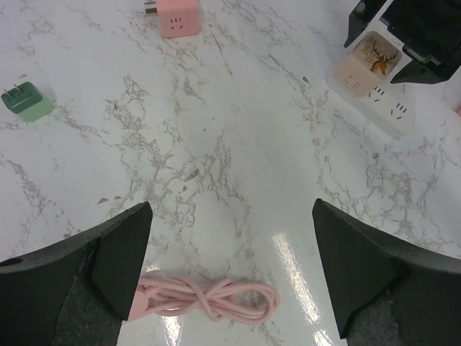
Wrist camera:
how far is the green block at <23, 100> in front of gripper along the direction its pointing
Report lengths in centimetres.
approximately 22.6 cm
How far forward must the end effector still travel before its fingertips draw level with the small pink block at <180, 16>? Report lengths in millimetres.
approximately 361 mm
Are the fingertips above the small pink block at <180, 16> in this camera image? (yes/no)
no
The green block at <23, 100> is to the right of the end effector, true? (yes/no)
no
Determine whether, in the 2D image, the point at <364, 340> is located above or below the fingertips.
below
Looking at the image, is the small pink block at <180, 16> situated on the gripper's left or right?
left
